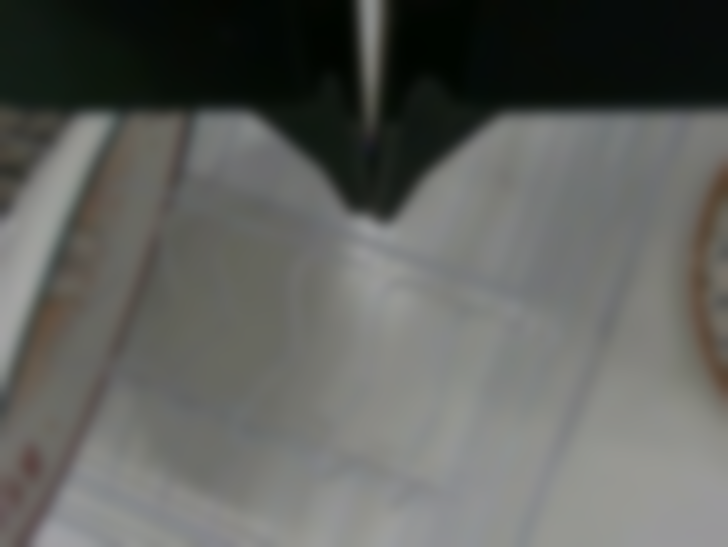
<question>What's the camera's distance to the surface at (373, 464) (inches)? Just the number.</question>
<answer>11.5</answer>
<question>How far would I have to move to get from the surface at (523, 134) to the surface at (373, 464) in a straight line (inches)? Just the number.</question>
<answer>7.5</answer>
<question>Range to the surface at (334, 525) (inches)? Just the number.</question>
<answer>11.6</answer>
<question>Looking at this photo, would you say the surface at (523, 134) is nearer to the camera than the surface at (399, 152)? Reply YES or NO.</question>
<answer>NO</answer>
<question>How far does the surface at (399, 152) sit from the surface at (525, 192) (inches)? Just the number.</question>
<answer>8.2</answer>
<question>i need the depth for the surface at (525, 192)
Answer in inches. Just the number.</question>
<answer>11.3</answer>
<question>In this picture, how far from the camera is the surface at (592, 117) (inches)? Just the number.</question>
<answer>11.1</answer>
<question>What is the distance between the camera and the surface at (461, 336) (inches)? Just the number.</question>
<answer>11.3</answer>
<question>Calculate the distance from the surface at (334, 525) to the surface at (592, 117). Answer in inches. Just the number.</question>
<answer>9.9</answer>
